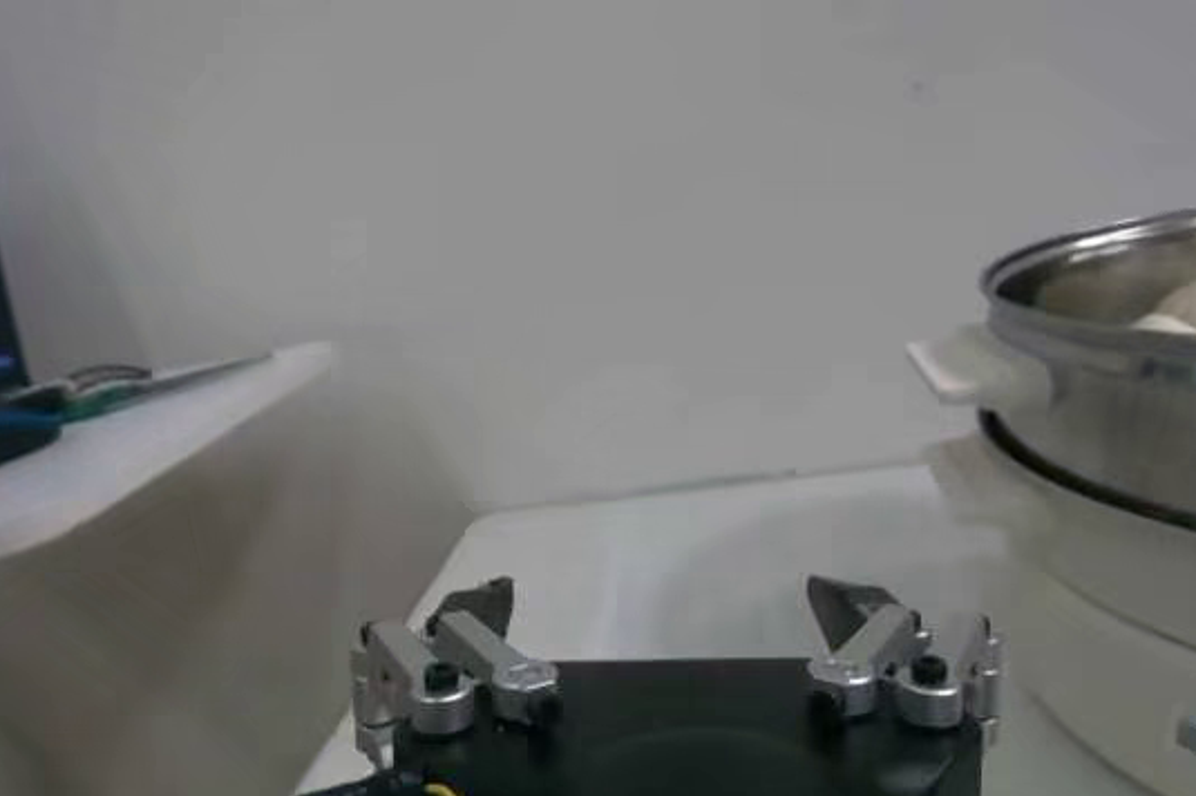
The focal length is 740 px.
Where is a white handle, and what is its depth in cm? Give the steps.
Pixel: (978, 372)
Edges: (917, 368), (1047, 368)
Span in pixels = 1047 - 917 = 130 px
Real span ~ 5.5 cm
Distance = focal length * real span / span in pixels = 740 * 5.5 / 130 = 31.3 cm
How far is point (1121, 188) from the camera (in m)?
0.586
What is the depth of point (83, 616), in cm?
86.4
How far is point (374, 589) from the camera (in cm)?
80.4
